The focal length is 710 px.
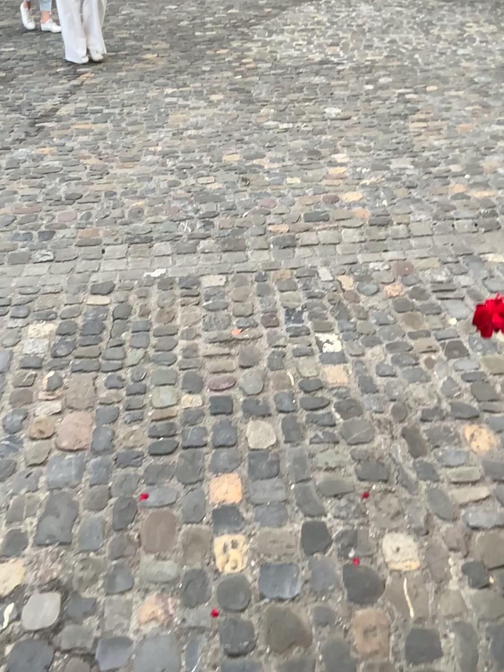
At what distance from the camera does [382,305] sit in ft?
9.01

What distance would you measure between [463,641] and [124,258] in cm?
213

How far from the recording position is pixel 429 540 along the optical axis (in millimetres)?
1819

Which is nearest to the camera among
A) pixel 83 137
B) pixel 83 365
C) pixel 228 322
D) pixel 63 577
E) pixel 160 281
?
pixel 63 577

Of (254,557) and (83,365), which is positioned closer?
(254,557)

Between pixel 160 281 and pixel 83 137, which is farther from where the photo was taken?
pixel 83 137

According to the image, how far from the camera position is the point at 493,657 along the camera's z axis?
5.08 feet

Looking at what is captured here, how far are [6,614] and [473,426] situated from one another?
54.2 inches

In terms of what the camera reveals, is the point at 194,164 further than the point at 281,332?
Yes

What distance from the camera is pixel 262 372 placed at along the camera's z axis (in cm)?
243

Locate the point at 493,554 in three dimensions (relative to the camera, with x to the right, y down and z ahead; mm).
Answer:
(597, 538, 1771)

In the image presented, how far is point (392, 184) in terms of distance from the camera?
368 cm

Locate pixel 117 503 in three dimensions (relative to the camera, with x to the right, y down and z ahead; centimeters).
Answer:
(-36, 45, 196)

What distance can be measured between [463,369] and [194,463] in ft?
3.21

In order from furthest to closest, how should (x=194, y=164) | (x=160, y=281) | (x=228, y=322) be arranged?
(x=194, y=164)
(x=160, y=281)
(x=228, y=322)

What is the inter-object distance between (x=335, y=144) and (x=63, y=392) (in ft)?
8.17

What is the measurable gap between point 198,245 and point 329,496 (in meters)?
1.60

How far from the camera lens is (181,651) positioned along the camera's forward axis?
1585mm

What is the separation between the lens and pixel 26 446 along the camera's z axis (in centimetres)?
217

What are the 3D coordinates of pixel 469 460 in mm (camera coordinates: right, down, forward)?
(626, 355, 2046)

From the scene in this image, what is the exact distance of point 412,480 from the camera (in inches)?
78.4

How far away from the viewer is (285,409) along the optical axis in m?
2.27

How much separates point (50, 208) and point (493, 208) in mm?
2211
